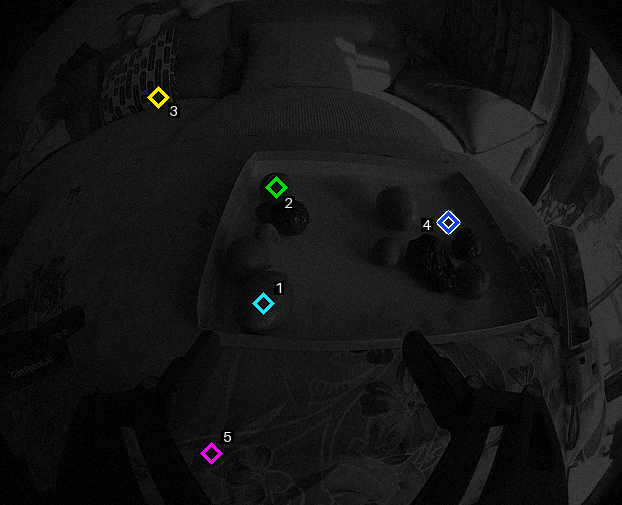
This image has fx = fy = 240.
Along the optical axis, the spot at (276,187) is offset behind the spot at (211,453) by 4.8 inches.
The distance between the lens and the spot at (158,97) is 22.8 inches.
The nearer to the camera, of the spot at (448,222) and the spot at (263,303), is the spot at (263,303).
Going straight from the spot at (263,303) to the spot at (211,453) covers 4.5 inches.
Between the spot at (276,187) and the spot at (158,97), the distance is 33.1 inches.
